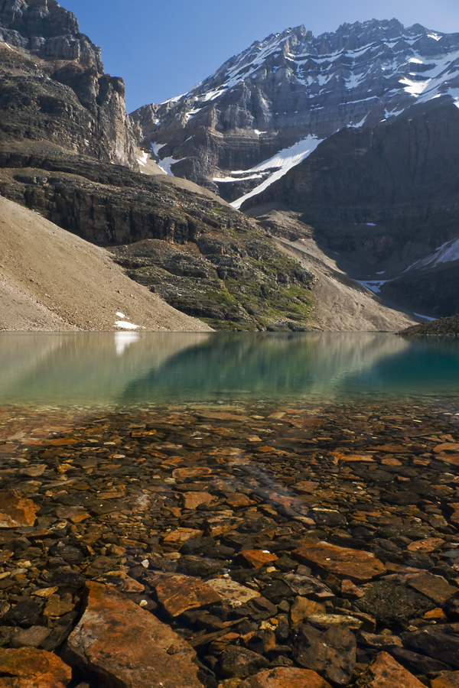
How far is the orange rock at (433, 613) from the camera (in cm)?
525.0
